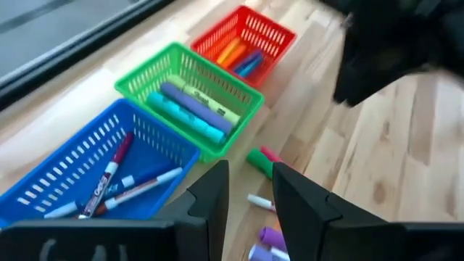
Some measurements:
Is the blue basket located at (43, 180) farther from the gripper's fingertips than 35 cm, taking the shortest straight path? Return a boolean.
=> False
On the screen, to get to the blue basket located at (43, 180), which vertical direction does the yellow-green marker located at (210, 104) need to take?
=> Down
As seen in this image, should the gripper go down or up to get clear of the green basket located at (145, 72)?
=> Down
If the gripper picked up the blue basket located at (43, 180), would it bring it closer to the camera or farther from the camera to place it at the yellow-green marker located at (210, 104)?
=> Farther
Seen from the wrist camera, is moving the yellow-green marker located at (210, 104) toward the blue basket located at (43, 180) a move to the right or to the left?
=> Left
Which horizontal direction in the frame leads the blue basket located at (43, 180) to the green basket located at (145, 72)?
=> Right
